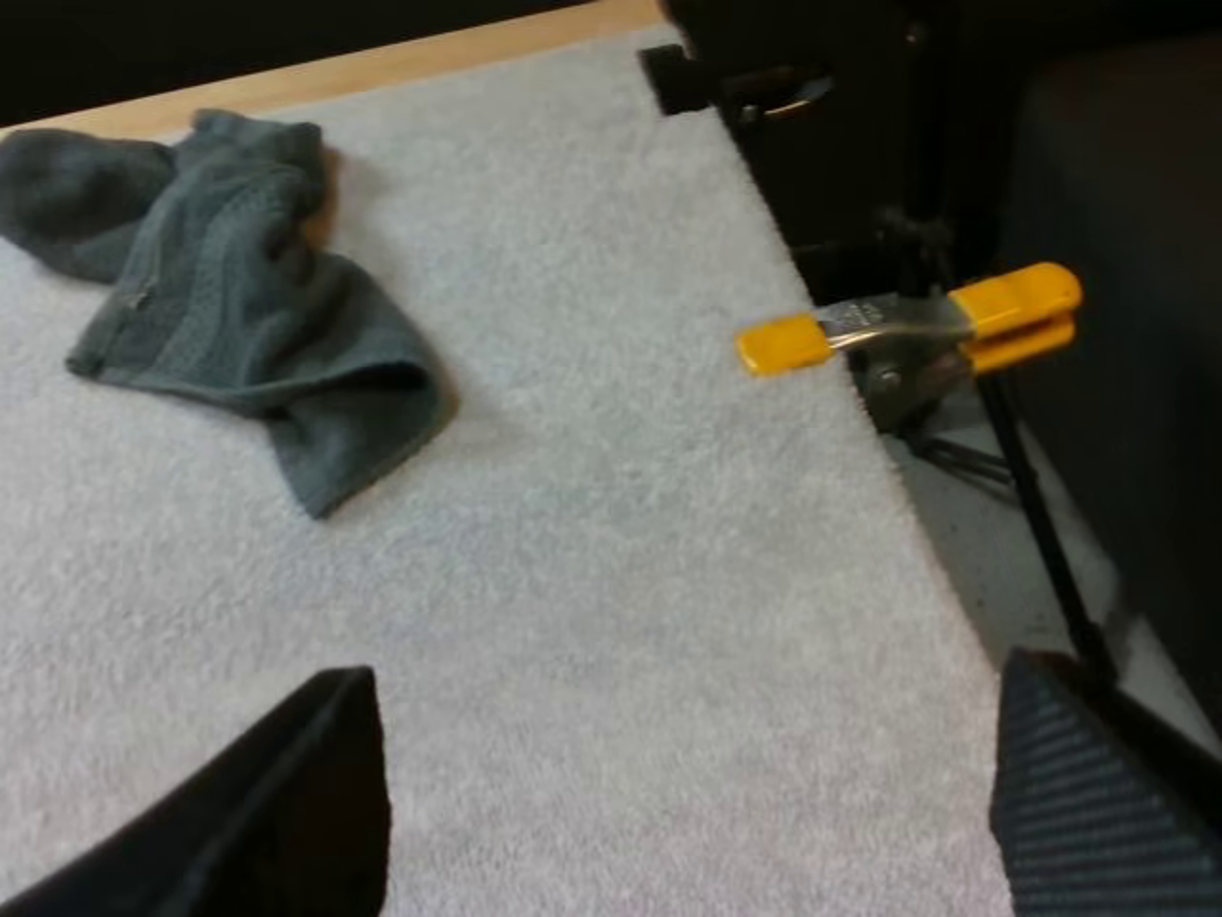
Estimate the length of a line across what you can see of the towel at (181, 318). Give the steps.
Physical span ≈ 12.5 cm
Edges: (76, 371), (313, 252)
Span in the image = √((313 - 76)² + (371 - 252)²) = 265 px
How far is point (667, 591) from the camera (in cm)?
42.1
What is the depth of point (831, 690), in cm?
38.3
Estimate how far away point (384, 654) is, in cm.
41.8
